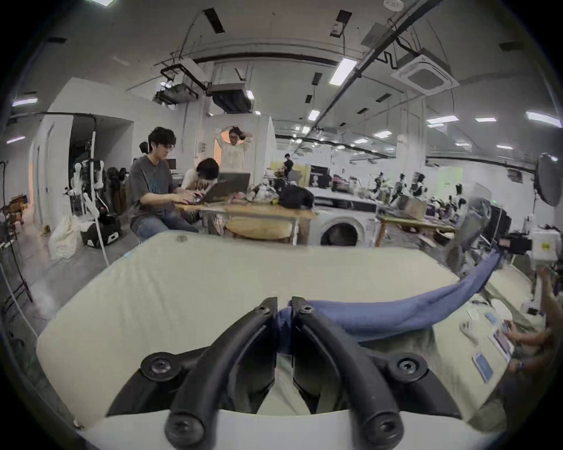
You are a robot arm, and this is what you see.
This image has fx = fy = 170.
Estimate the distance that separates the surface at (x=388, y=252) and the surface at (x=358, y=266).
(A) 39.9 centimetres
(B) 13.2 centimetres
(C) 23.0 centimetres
(A)
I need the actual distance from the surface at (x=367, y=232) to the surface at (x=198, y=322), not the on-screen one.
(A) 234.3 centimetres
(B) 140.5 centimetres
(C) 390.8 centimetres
(B)
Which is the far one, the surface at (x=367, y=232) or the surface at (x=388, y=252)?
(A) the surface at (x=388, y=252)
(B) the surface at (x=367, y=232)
(B)
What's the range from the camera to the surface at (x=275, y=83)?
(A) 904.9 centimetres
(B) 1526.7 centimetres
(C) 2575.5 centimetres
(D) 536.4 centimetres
(D)
